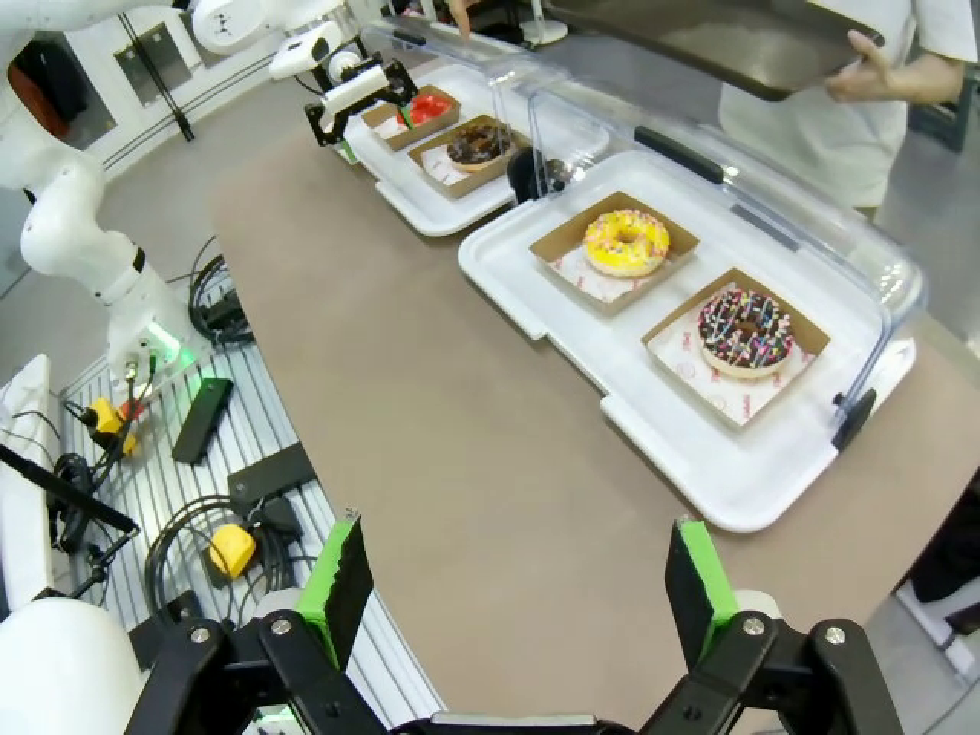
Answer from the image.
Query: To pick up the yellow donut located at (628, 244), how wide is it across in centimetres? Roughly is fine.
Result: 9
